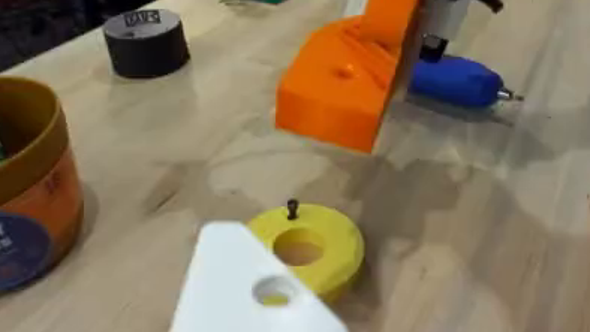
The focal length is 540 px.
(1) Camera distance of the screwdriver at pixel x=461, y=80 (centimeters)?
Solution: ~51.6cm
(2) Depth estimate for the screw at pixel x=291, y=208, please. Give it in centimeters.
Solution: ~39.7cm
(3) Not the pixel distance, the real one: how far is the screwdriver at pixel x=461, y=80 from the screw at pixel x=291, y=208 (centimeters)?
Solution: ~23.3cm
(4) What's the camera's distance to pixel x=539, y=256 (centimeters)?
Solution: ~37.6cm
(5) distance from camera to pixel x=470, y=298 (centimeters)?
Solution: ~35.2cm
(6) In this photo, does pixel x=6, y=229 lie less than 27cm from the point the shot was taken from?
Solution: no
